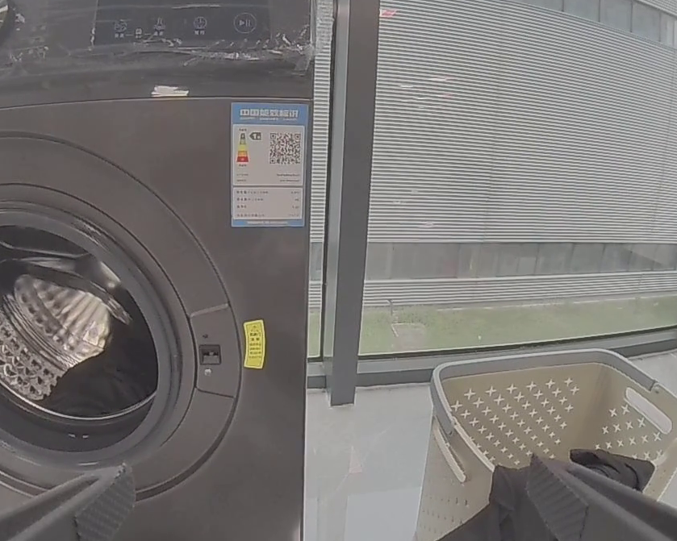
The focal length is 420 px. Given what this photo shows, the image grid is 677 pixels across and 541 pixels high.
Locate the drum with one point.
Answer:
[48,334]

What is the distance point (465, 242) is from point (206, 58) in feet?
3.182

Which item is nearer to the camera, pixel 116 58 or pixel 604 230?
pixel 116 58

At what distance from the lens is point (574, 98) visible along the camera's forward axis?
3.504ft

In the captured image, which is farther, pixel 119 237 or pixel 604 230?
pixel 604 230

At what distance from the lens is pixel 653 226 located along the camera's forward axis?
1.275 m

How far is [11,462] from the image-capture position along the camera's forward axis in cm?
41.7

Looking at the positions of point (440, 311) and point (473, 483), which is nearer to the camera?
point (473, 483)

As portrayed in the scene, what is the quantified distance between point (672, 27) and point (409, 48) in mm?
976

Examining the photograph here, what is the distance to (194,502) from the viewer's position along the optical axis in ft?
1.545

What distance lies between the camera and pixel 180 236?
36.8 cm

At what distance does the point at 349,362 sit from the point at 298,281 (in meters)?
0.688

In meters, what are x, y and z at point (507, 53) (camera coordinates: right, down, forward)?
(0.454, -0.572, 0.993)

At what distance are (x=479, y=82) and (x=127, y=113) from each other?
37.40 inches

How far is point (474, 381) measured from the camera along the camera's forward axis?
65.0 cm

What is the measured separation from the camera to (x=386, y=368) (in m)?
1.166

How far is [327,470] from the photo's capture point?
85.4cm

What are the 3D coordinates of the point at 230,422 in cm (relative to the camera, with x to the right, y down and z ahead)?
(-11.8, 16.9, 43.9)
